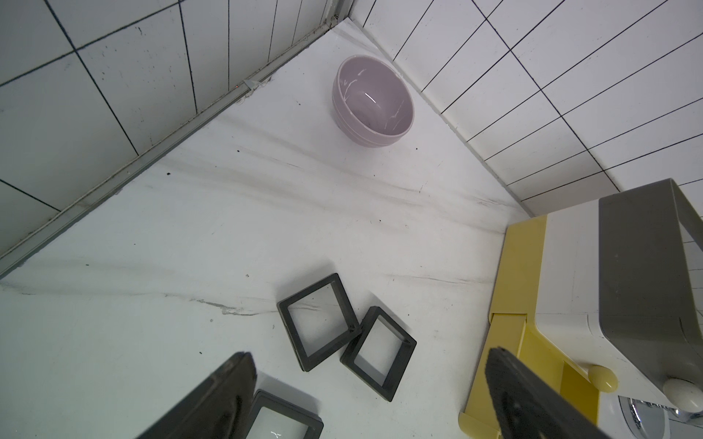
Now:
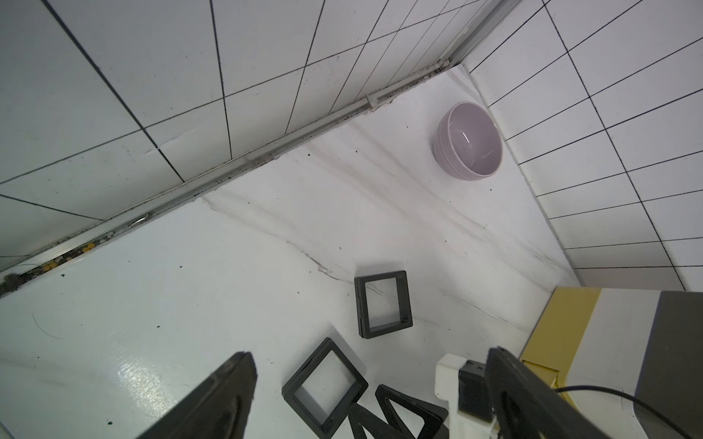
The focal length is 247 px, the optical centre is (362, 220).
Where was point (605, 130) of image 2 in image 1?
[510, 50]
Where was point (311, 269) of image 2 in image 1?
[211, 316]
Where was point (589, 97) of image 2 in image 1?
[485, 19]
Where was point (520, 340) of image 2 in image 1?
[485, 294]
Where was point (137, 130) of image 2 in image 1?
out of view
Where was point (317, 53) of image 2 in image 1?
[84, 26]
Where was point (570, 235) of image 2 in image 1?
[508, 170]
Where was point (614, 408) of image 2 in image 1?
[584, 334]
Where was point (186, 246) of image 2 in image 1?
out of view
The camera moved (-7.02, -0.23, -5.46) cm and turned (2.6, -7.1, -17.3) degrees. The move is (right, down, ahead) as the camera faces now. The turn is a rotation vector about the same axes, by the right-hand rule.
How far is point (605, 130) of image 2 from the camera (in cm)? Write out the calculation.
In image 1: (510, 50)
Lens distortion: small, but non-square pixels can throw off triangulation
Estimated depth ≈ 41.8 cm
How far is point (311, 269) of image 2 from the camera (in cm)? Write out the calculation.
In image 1: (211, 316)
Lens distortion: small
Corrected for the turn = (211, 316) rotated by (-2.6, 7.1, 17.3) degrees = (227, 279)
Parallax in x = 227 − 311 = -84 px
Pixels from centre = 227 − 362 = -135 px
Depth = (focal length × move right − pixels from centre × move ahead) / parallax = (247 × (-7.02) − (-135) × (-5.46)) / (-84) = (-1733.94 − 737.1) / (-84) = -2471.04 / (-84) = 29.4 cm
